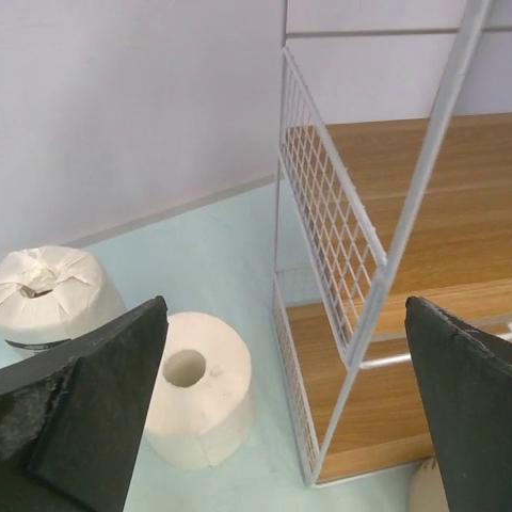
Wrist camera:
[request] Asked which side of the bare white roll located at (197, 384) the white-wrapped roll located at (41, 299) is on, which answer would be a lie, left or right?
[reply] right
[request] Which arrow key, left or right, moves a cursor on this image from the bare white roll located at (197, 384) toward the white-wrapped roll located at (41, 299)?
[reply] left
